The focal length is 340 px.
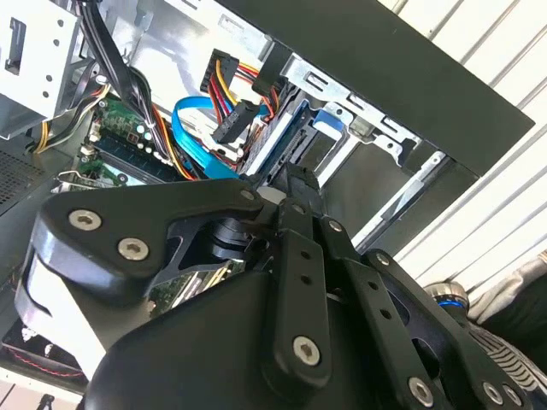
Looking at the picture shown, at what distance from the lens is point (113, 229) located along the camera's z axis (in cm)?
7.5

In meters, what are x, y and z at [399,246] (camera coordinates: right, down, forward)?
(0.079, 0.027, 0.210)

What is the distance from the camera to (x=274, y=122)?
22.0cm

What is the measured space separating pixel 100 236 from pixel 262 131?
7.74 inches

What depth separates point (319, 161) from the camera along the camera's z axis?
0.207 meters

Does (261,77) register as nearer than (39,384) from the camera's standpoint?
Yes

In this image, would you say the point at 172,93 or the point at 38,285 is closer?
the point at 38,285

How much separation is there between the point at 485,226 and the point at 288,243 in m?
0.401

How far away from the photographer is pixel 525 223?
0.399 meters

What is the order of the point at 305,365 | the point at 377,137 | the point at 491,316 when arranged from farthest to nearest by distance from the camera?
the point at 491,316 → the point at 377,137 → the point at 305,365

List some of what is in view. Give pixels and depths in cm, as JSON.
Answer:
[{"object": "disk", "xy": [286, 141], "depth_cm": 20.6}]

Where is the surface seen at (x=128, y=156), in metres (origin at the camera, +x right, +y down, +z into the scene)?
(-0.146, -0.046, 0.342)

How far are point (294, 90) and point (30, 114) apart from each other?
18.2 centimetres

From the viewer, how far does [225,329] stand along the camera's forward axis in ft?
0.231

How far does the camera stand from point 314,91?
0.169m

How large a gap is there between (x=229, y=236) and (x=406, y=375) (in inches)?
2.59

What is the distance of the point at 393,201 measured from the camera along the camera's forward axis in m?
0.201

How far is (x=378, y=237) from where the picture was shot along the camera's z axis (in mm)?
209
